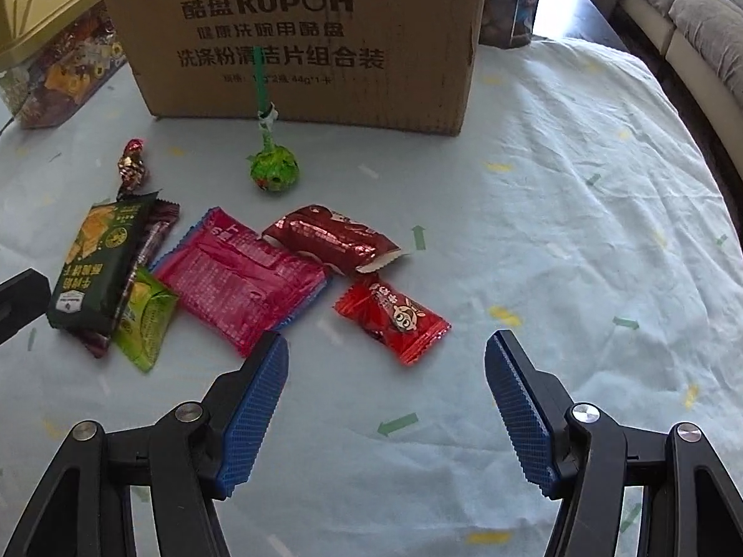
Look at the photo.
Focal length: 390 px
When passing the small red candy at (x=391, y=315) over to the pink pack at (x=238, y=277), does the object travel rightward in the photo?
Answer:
no
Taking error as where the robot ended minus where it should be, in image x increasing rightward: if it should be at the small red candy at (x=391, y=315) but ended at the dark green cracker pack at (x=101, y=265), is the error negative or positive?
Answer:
negative
